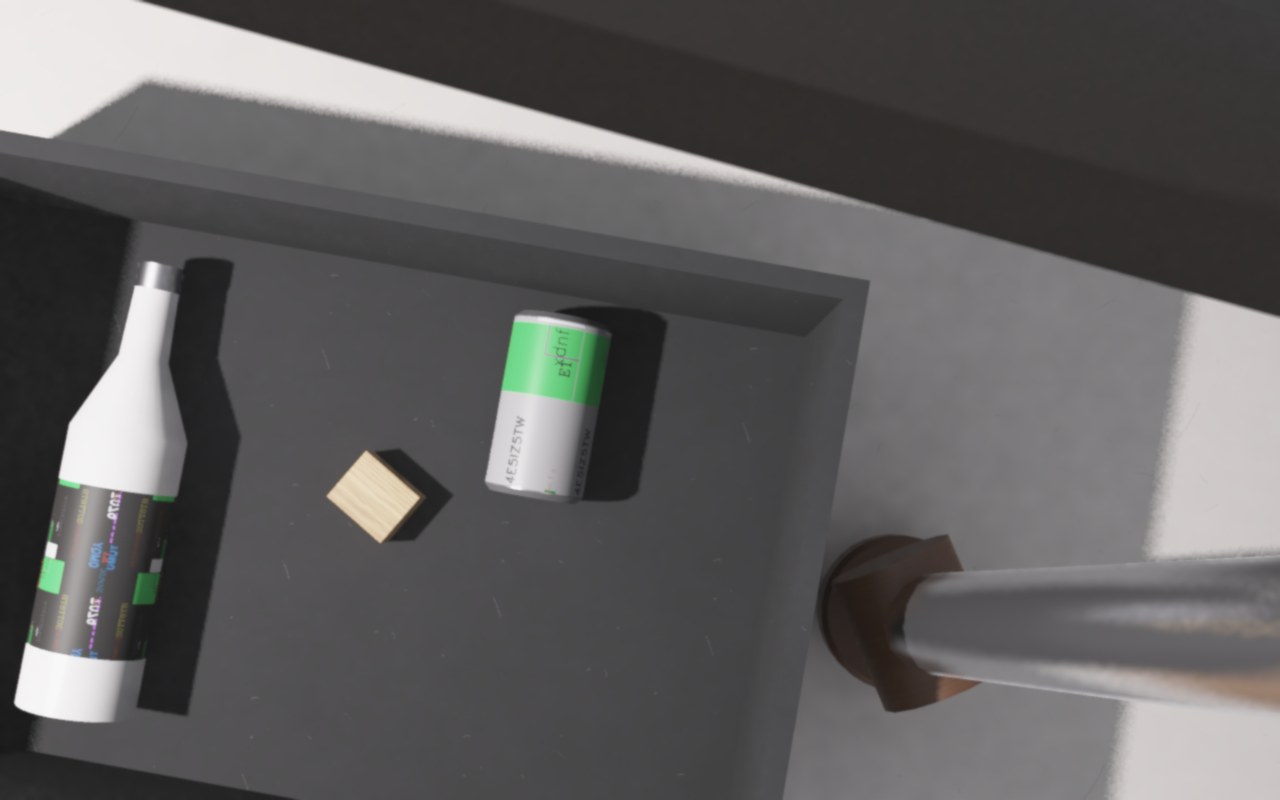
What's the camera's distance to the spot at pixel (566, 383)?
(A) 19.9 inches (B) 78.2 inches (C) 10.1 inches (D) 39.5 inches
=> (D) 39.5 inches
Give the depth of the can @ (548, 406) relative to the camera.
(A) 39.4 inches (B) 143.8 inches (C) 75.2 inches
=> (A) 39.4 inches
dist the spot at pixel (160, 694) to the bottle @ (110, 525)?
(A) 28.1 inches (B) 16.3 inches (C) 9.5 inches (D) 5.5 inches
=> (D) 5.5 inches
Compute the norm of the vector from the can @ (548, 406) to the block @ (376, 496).
(A) 5.4 inches (B) 3.6 inches
=> (A) 5.4 inches
From where this photo was taken, how far away is the block @ (376, 496)?
(A) 40.8 inches (B) 64.4 inches (C) 25.9 inches (D) 16.4 inches
=> (A) 40.8 inches
Judge whether the bottle @ (110, 525) lies more than 30 inches away from the camera.
(A) No (B) Yes
=> (B) Yes
Which is closer to where the photo was taken from, the spot at pixel (666, 85) or the spot at pixel (763, 526)?
(A) the spot at pixel (763, 526) (B) the spot at pixel (666, 85)
=> (A) the spot at pixel (763, 526)
Roughly how far is the spot at pixel (397, 406) from the spot at pixel (894, 298) in the actual scene?
(A) 7.5 inches (B) 14.0 inches (C) 4.1 inches (D) 2.2 inches
=> (B) 14.0 inches
